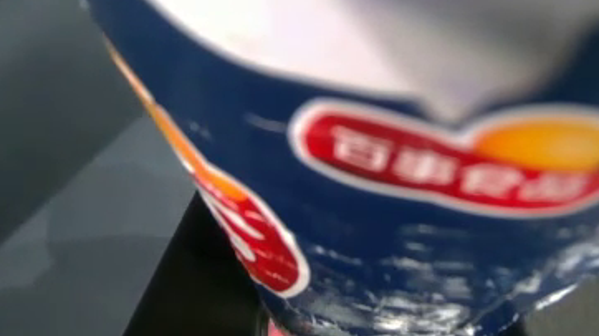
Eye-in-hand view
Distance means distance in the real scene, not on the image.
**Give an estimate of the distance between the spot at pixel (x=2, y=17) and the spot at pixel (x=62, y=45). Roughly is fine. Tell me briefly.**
Somewhere around 50 mm.

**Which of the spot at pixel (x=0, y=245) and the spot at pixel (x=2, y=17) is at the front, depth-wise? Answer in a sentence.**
The spot at pixel (x=0, y=245) is nearer the lens.

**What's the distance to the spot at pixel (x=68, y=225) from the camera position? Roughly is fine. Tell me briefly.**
309 mm.

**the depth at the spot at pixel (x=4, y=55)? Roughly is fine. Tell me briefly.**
Roughly 365 mm.

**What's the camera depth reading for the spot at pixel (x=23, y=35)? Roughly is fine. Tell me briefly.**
376 mm.

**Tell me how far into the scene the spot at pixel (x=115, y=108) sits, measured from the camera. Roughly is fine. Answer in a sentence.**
It's roughly 356 mm from the lens.

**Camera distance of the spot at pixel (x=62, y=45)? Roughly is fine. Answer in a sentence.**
The camera is 376 mm from the spot at pixel (x=62, y=45).

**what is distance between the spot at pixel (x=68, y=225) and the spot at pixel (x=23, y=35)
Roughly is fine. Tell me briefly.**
Approximately 156 mm.

